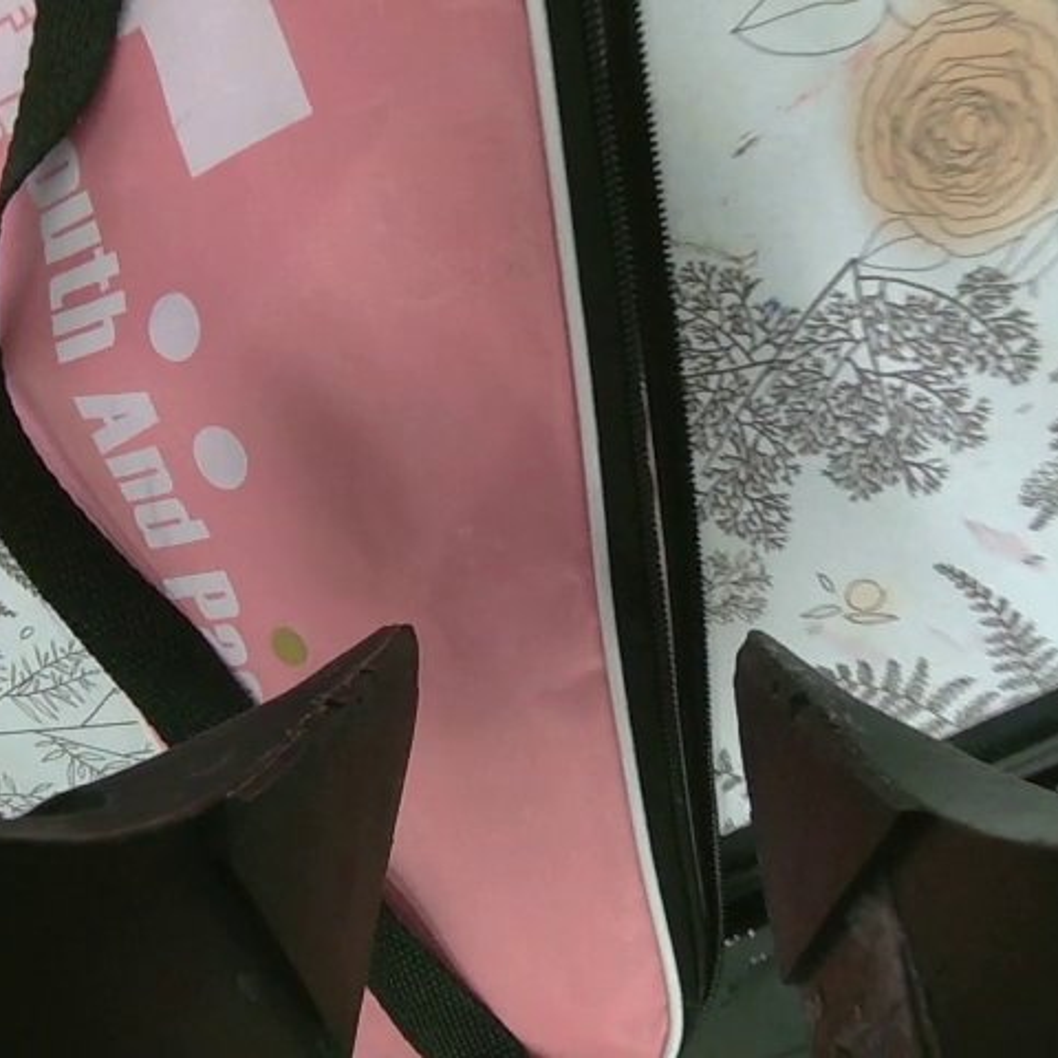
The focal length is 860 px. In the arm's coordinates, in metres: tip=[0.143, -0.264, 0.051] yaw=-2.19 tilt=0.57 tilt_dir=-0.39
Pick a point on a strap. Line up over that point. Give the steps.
Strap: at (135, 633)
Going straight down, the gripper lands at: (582, 621)
Gap right in the image ≈ -0.090 m
Gap up in the image ≈ -0.008 m
Image right, in the arm's axes = (cos(yaw), sin(yaw)) = (cos(-2.19), sin(-2.19)) = (-0.580, -0.814)
Image up, in the arm's axes = (-sin(yaw), cos(yaw)) = (0.814, -0.580)
Move = gap right × image right + gap up × image up = -0.090 × (-0.580, -0.814) + (-0.008) × (0.814, -0.580) = (0.046, 0.078) m
New position = tip + move = (0.143, -0.264) + (0.046, 0.078) = (0.189, -0.186) m
Distance to move = √(0.046² + 0.078²) = 0.091 m
Lined up before moving (within 0.02 m)? 0.091 ≥ 0.02, so no
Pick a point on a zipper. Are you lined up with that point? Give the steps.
Zipper: at (596, 34)
Going straight down, the gripper lands at: (582, 621)
Gap right in the image ≈ 0.000 m
Gap up in the image ≈ 0.100 m
Image right, in the arm's axes = (cos(yaw), sin(yaw)) = (cos(-2.19), sin(-2.19)) = (-0.580, -0.814)
Image up, in the arm's axes = (-sin(yaw), cos(yaw)) = (0.814, -0.580)
Move = gap right × image right + gap up × image up = 0.000 × (-0.580, -0.814) + 0.100 × (0.814, -0.580) = (0.081, -0.058) m
New position = tip + move = (0.143, -0.264) + (0.081, -0.058) = (0.224, -0.322) m
Distance to move = √(0.081² + (-0.058)²) = 0.100 m
Lined up (within 0.02 m)? 0.100 ≥ 0.02, so no
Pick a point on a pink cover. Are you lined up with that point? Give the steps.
Pink cover: at (283, 307)
Going straight down, the gripper lands at: (582, 621)
Gap right in the image ≈ -0.052 m
Gap up in the image ≈ 0.056 m
Image right, in the arm's axes = (cos(yaw), sin(yaw)) = (cos(-2.19), sin(-2.19)) = (-0.580, -0.814)
Image up, in the arm's axes = (-sin(yaw), cos(yaw)) = (0.814, -0.580)
Move = gap right × image right + gap up × image up = -0.052 × (-0.580, -0.814) + 0.056 × (0.814, -0.580) = (0.076, 0.010) m
New position = tip + move = (0.143, -0.264) + (0.076, 0.010) = (0.219, -0.254) m
Distance to move = √(0.076² + 0.010²) = 0.077 m
Lined up (within 0.02 m)? 0.077 ≥ 0.02, so no
